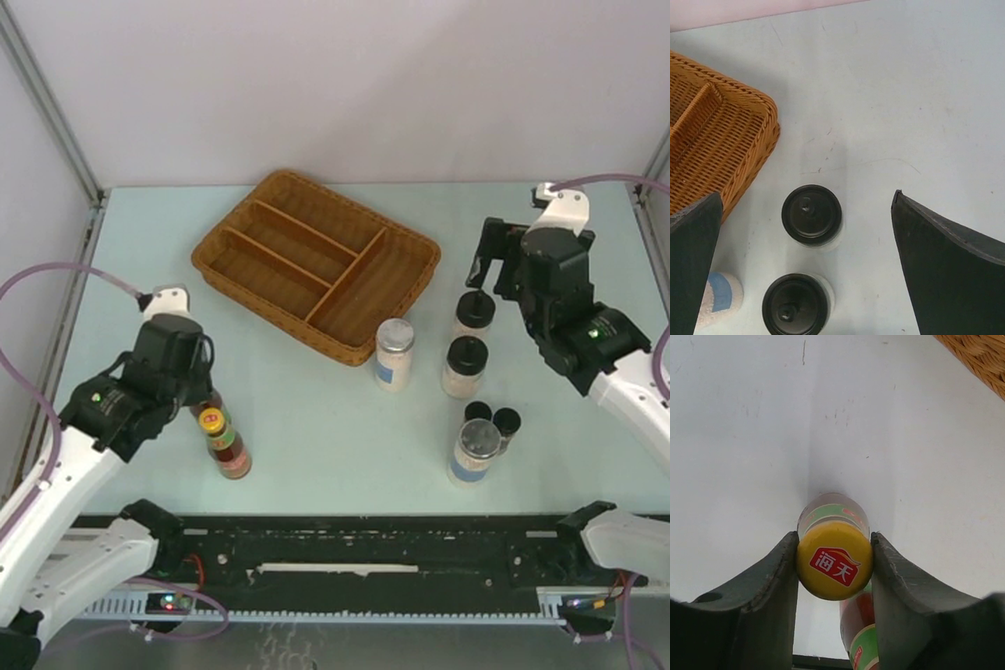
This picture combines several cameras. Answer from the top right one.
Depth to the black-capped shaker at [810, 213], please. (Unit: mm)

303

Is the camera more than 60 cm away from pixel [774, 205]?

no

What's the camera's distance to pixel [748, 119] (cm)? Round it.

46

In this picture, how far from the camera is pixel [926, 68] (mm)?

484

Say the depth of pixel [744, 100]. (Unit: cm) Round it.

43

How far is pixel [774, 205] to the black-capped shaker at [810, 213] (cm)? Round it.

13

